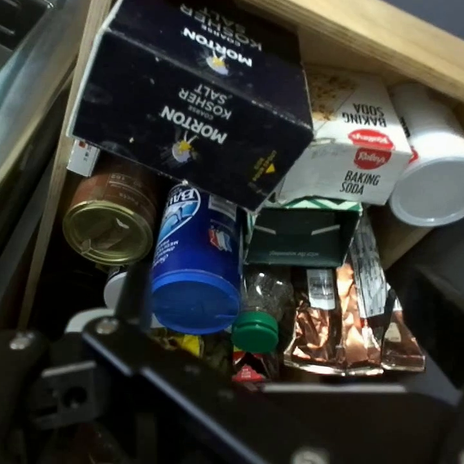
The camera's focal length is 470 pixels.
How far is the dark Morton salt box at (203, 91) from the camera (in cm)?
25.7
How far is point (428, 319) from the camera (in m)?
0.146
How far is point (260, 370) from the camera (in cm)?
49.8
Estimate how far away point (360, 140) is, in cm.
33.4
